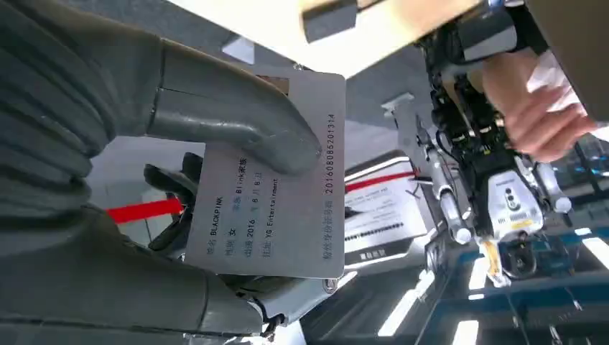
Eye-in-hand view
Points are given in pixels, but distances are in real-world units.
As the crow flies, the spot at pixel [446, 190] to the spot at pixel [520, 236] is 46.6 centimeters.
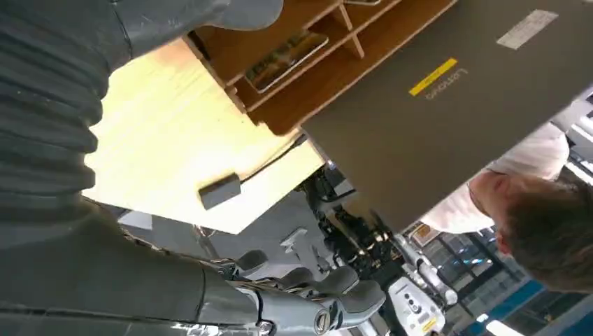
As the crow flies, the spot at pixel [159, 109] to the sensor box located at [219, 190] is 18.6 centimeters.
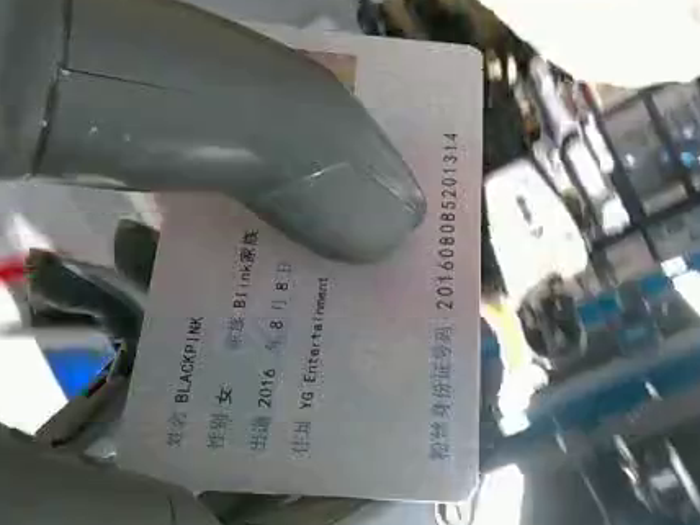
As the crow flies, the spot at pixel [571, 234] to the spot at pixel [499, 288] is 25.5 centimeters.
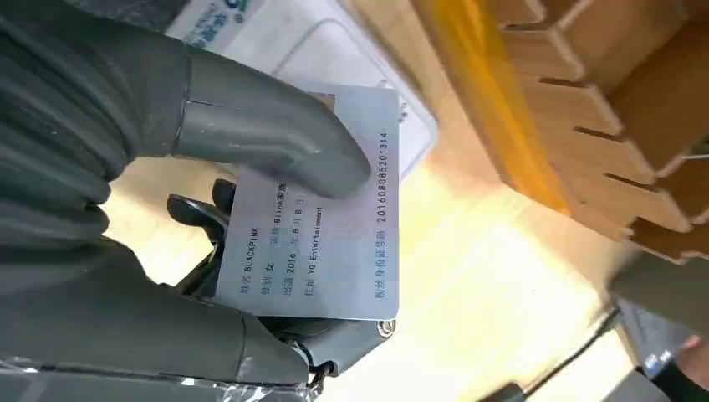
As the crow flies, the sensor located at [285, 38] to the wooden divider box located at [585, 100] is 13.1 centimeters.
